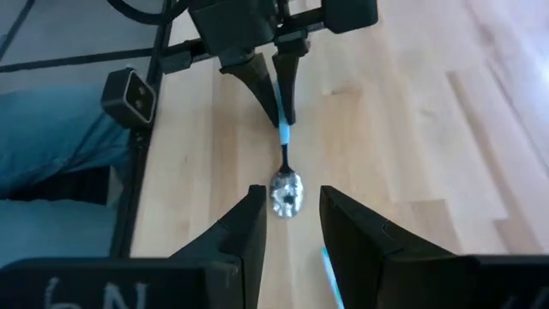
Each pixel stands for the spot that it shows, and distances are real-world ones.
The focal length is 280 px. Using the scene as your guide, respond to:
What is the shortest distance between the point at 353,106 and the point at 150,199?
0.222m

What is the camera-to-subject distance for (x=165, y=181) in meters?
0.273

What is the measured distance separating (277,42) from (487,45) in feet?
0.797

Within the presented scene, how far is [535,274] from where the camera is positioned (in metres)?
0.034

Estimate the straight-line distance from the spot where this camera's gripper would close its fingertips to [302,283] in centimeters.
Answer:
13.7

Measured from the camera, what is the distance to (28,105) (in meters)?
0.374

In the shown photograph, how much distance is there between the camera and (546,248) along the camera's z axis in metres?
0.206

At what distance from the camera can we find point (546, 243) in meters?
0.208

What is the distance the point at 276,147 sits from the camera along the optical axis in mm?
276

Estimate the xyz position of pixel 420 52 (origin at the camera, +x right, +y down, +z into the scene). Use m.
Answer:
(0.165, -0.110, 0.309)

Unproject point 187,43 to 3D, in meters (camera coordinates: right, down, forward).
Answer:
(-0.074, -0.094, 0.241)

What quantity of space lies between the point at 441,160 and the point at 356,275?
220 mm

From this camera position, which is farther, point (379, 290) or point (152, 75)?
point (152, 75)

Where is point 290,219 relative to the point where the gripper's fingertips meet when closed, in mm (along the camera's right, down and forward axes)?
(5, 40, 132)

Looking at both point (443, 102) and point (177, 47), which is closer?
point (177, 47)

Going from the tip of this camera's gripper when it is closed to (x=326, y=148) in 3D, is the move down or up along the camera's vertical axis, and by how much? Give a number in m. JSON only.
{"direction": "up", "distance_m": 0.022}

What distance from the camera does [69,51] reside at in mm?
1771

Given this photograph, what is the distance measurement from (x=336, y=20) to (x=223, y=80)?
16.0cm

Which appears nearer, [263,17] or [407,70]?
[263,17]

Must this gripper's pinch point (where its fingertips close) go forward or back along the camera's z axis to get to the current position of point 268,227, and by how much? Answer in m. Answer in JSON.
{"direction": "forward", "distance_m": 0.131}

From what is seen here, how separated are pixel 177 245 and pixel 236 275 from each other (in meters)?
0.209

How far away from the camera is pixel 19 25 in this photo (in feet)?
6.517

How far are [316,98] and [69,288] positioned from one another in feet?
0.927

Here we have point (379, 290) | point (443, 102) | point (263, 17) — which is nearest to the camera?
point (379, 290)

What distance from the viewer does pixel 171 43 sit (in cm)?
36.8

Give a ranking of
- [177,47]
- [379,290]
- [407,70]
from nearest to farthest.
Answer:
1. [379,290]
2. [177,47]
3. [407,70]

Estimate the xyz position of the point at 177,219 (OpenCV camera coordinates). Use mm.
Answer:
(-86, 61, 254)
